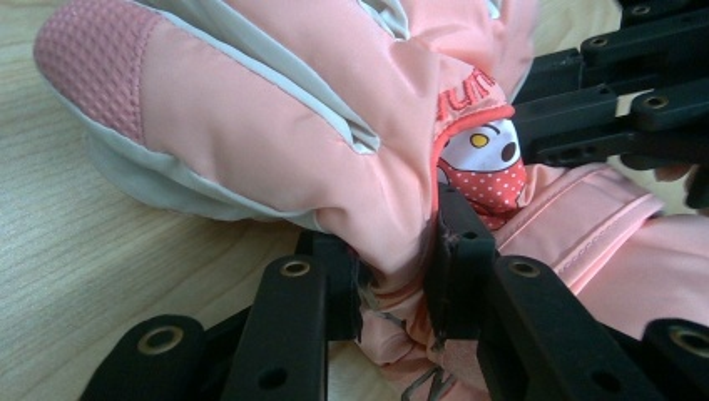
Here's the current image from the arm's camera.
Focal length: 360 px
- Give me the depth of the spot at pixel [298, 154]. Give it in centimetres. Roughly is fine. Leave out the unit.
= 7
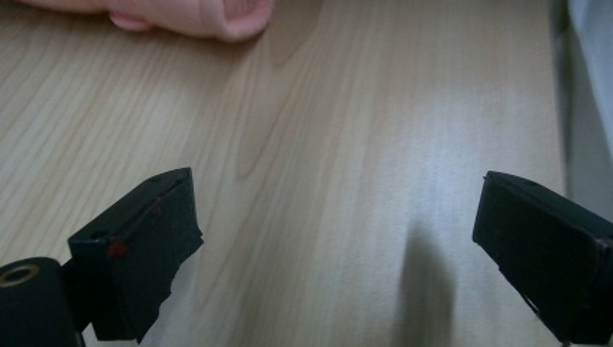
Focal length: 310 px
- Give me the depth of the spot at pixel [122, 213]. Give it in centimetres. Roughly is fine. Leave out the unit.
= 7
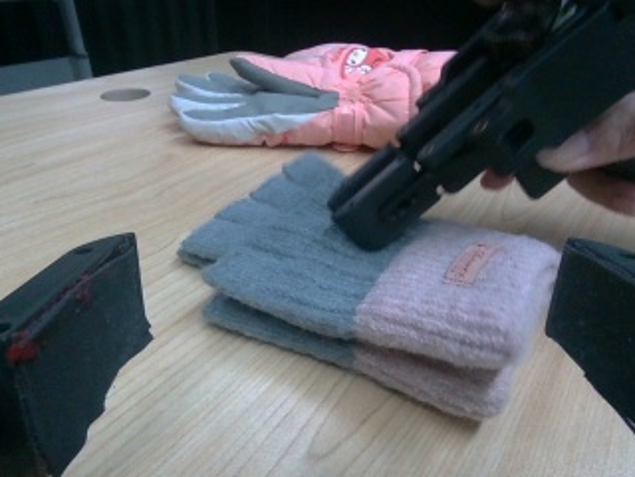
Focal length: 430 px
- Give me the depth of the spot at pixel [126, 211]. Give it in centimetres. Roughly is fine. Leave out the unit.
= 25
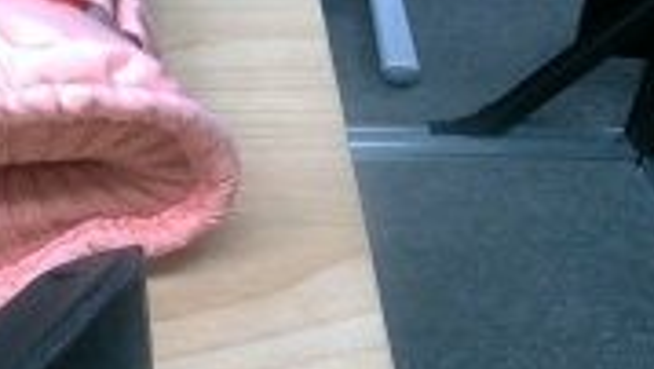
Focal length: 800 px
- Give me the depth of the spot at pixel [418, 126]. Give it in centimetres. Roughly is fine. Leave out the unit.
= 131
